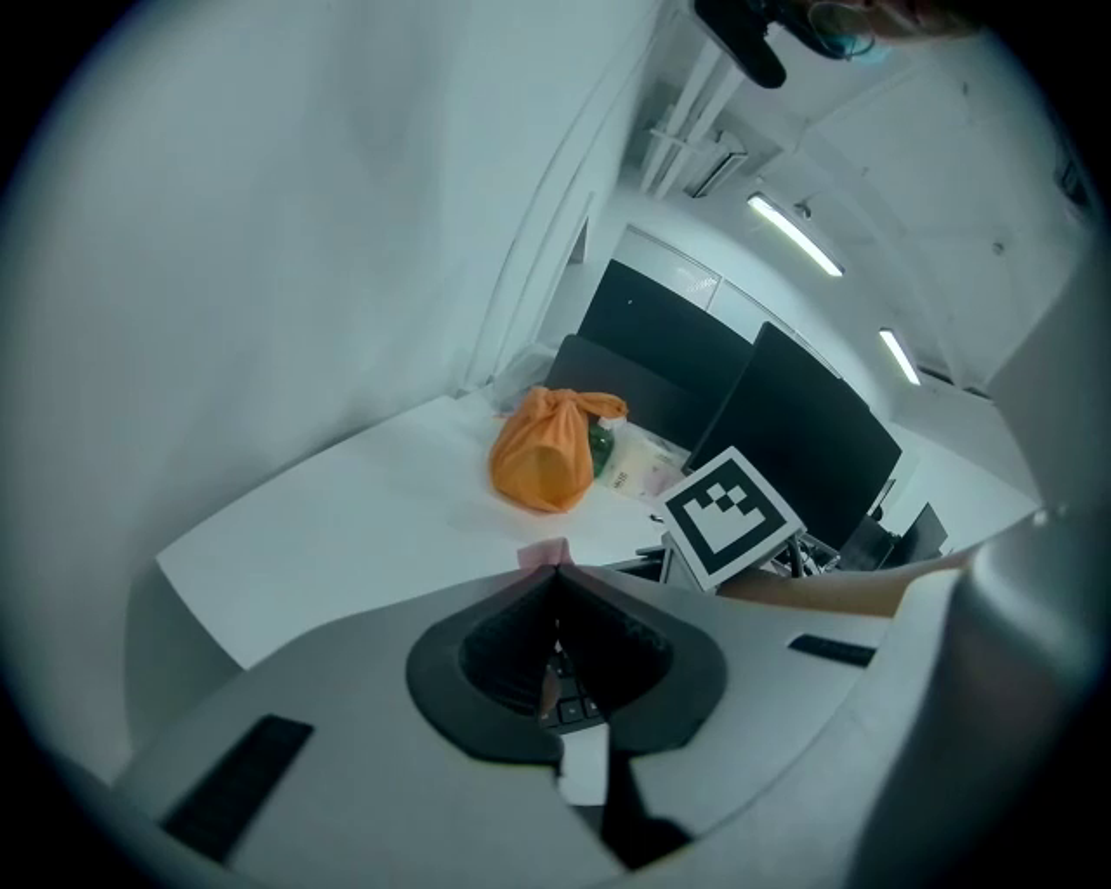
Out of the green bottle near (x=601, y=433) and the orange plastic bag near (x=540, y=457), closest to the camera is the orange plastic bag.
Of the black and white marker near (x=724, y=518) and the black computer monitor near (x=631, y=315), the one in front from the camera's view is the black and white marker.
